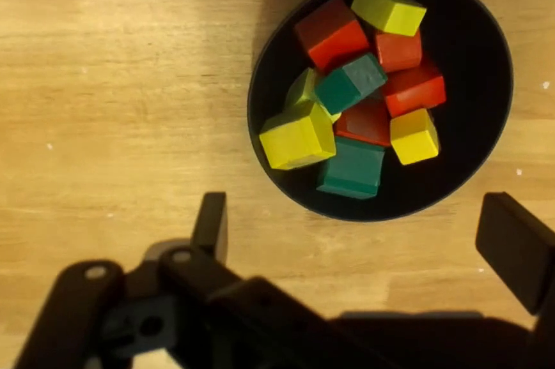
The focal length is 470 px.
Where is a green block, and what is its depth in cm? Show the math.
Position in the image: (351, 82)
Endpoints: (320, 101), (380, 66)
Apparent span = sqrt((380 - 320)^2 + (101 - 66)^2) = 69 px
Physical span ≈ 4.6 cm
Depth = focal length * physical span / apparent span = 470 * 4.6 / 69 = 31.3 cm
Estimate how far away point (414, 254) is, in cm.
44.0
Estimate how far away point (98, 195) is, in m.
0.40
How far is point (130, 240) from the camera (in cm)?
42.5
